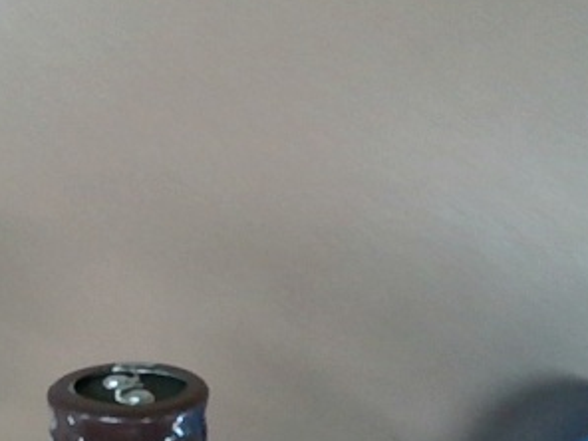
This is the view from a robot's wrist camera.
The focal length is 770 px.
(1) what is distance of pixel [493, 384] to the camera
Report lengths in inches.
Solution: I'd say 10.9 in.
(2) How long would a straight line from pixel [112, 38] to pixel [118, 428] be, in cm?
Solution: About 14.6 cm, straight-line.
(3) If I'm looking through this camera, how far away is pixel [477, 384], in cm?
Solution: It's 27.6 cm away.
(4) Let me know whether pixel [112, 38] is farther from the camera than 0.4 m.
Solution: No.
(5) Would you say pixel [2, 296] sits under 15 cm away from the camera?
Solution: No.
